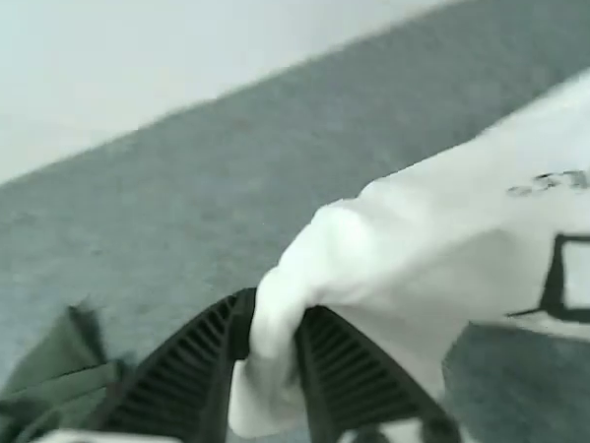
Depth ordering question: point (247,60) in front of the olive green garment at pixel (49,383) relative to the camera?
Options: No | Yes
No
Based on this photo, what's the distance between point (379,390) and the olive green garment at pixel (49,383)?
Options: 1624 millimeters | 342 millimeters | 3539 millimeters | 746 millimeters
342 millimeters
depth from camera for point (498,423)
Options: 1484 millimeters | 281 millimeters | 852 millimeters | 489 millimeters
281 millimeters
does point (324,198) sit closer to the lens than point (126,406) does
Options: Yes | No
No
What distance separates point (379,390) from the camera?
Options: 172 millimeters | 89 millimeters
89 millimeters
i need the depth for point (128,249)
Options: 675 millimeters | 405 millimeters
405 millimeters
How far back from the lens is point (9,359)?
Options: 117 millimeters | 388 millimeters | 213 millimeters | 64 millimeters
388 millimeters
